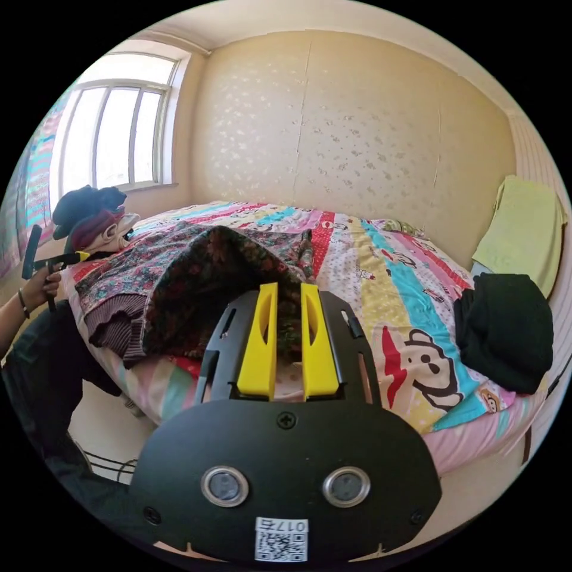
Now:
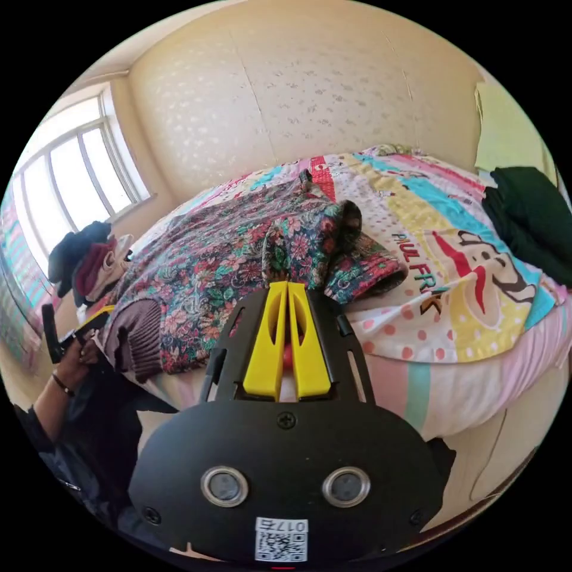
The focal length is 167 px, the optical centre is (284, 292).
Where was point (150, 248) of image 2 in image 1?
[154, 242]
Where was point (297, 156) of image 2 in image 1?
[312, 205]
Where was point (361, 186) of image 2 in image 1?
[348, 262]
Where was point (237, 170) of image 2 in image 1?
[256, 196]
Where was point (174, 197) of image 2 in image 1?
[192, 195]
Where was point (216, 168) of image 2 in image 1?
[239, 186]
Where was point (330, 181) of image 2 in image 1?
[326, 246]
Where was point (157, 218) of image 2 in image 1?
[168, 207]
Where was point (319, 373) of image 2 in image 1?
moved
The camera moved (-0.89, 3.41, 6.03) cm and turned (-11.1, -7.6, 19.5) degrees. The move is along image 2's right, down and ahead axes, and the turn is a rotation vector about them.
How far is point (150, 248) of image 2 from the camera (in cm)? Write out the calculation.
Same point in image 1: (154, 242)
Lens distortion: too large to triangulate
Depth by eye ~ 42.5 cm
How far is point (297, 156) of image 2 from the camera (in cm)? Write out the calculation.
Same point in image 1: (312, 205)
Lens distortion: too large to triangulate
Depth by eye ~ 123.2 cm
